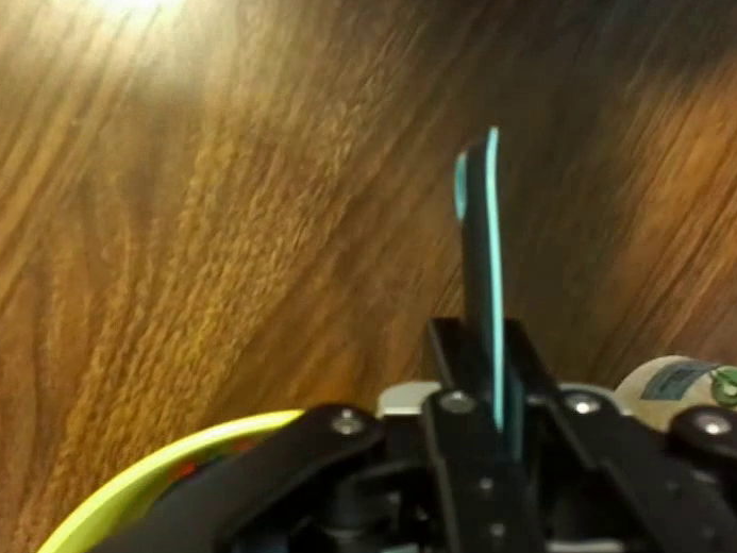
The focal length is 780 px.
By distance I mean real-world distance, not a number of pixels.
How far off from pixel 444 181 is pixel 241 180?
0.073 meters

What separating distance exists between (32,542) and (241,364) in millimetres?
95

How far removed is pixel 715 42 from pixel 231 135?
18.9 cm

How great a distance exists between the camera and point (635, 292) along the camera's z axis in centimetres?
31.5

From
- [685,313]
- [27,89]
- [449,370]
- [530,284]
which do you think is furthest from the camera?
[685,313]

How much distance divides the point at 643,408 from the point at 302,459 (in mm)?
218

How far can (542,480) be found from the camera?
5.14 inches

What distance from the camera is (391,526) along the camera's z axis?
0.406 feet

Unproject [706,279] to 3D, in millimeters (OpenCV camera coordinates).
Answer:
(137, 1, 324)

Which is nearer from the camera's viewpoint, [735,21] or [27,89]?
[27,89]

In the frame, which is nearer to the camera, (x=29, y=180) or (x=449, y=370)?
(x=449, y=370)

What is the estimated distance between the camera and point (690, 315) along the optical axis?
0.324 metres

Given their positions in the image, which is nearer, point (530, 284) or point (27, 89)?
point (27, 89)

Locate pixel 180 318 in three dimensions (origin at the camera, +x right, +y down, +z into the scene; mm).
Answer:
(-65, 14, 264)

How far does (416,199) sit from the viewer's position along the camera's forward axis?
0.283 m

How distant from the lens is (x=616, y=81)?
29.8cm

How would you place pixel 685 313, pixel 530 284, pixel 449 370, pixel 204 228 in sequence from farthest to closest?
pixel 685 313
pixel 530 284
pixel 204 228
pixel 449 370

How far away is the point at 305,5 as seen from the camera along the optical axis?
26.0cm

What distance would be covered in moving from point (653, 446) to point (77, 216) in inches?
7.60

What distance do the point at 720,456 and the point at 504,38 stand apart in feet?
0.657

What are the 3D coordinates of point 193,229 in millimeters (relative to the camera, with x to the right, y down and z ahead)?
(-59, -16, 260)

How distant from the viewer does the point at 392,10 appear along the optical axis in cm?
26.9

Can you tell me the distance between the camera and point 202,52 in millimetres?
252
